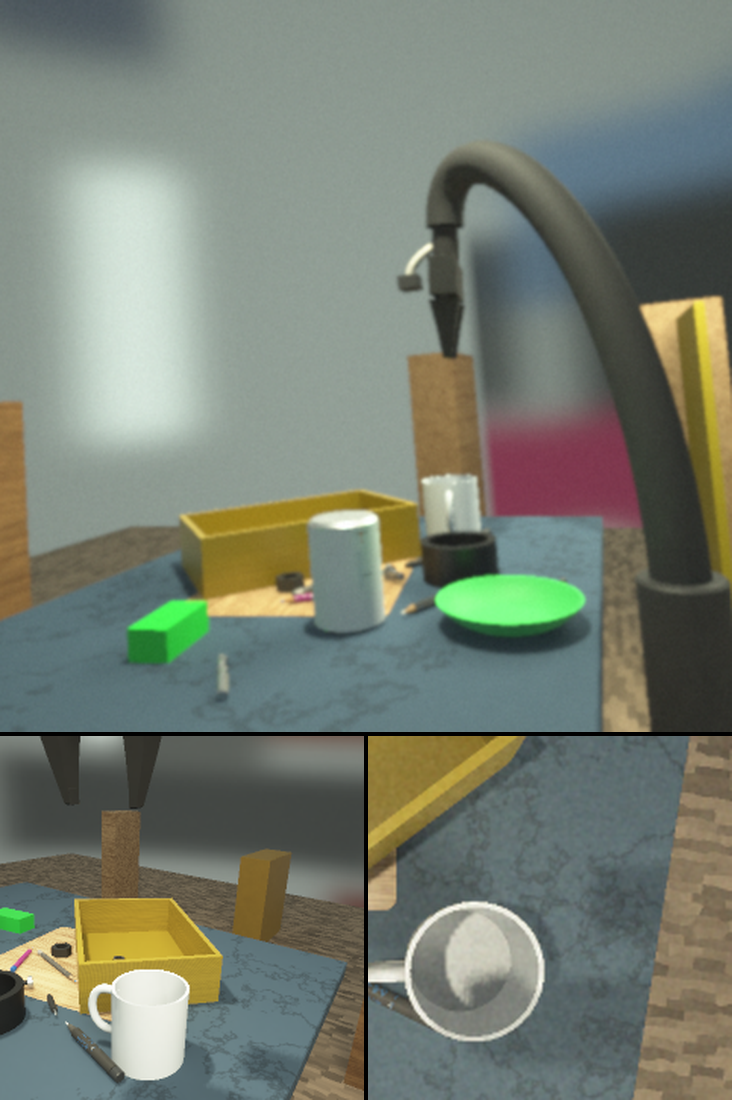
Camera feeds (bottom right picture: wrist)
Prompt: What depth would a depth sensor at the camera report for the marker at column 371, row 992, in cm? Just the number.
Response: 36.1

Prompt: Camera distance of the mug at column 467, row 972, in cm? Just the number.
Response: 39.1

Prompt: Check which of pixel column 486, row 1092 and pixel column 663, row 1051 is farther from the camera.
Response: pixel column 663, row 1051

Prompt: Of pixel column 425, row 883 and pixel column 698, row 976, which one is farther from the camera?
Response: pixel column 698, row 976

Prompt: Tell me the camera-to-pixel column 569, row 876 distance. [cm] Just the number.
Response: 42.0

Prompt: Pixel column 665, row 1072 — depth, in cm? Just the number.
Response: 146.3

